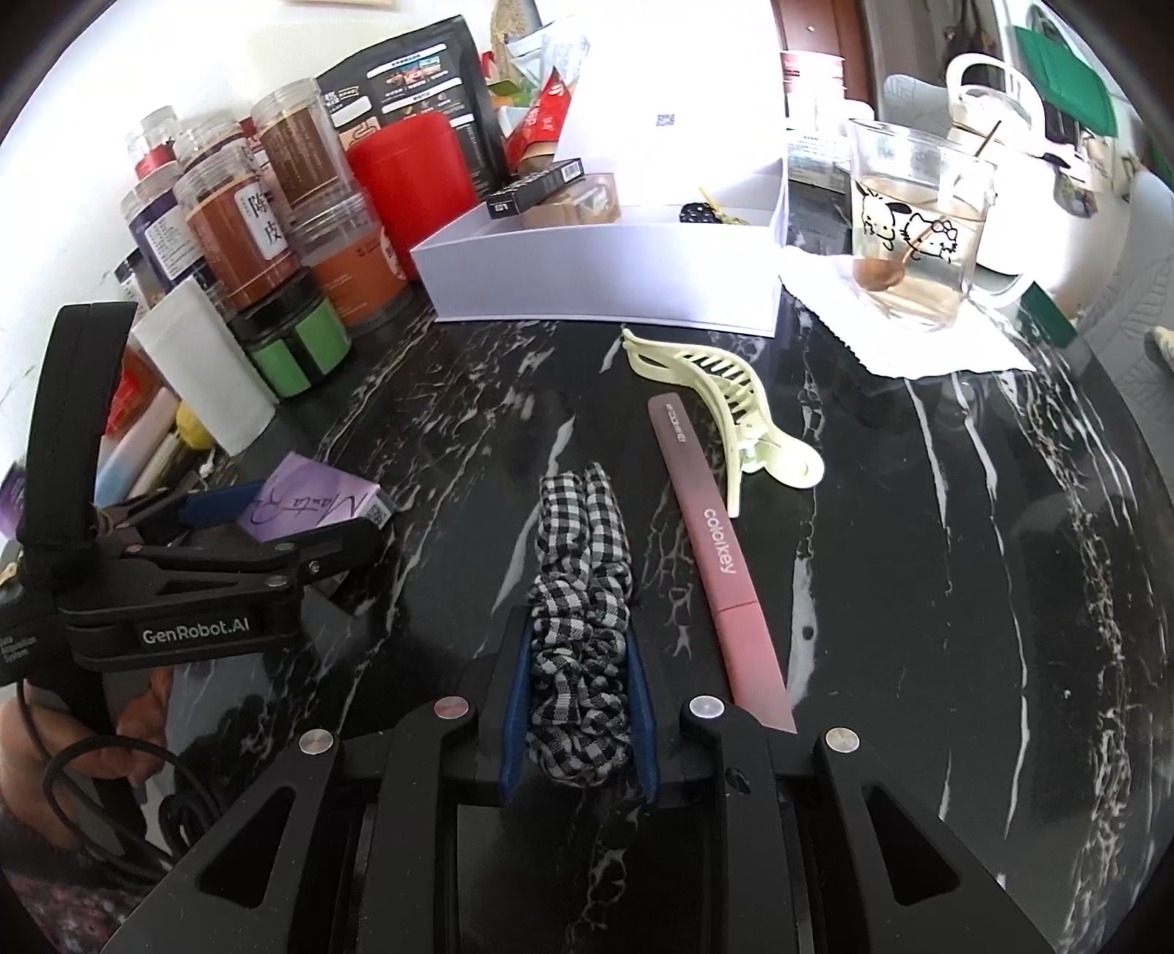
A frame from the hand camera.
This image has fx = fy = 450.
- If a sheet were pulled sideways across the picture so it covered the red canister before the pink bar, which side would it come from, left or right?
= left
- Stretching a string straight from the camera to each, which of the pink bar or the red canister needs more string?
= the red canister
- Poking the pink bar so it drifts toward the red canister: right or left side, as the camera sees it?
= right
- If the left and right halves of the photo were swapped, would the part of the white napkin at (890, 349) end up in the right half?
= no
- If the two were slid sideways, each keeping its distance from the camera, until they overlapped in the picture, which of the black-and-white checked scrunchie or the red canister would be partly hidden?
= the red canister
